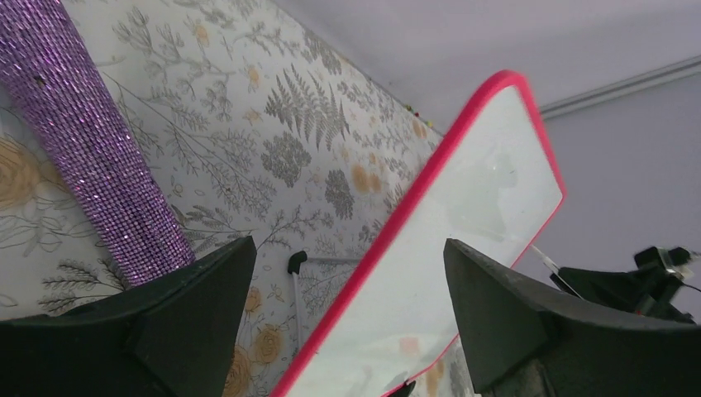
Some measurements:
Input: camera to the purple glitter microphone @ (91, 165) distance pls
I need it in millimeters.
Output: about 179 mm
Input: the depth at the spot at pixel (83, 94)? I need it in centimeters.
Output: about 18 cm
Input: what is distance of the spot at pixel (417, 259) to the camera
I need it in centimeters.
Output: about 19 cm
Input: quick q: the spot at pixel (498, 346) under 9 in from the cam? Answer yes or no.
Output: yes
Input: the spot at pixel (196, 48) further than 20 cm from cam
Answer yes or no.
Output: yes
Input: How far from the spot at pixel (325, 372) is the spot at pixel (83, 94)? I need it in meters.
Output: about 0.19 m
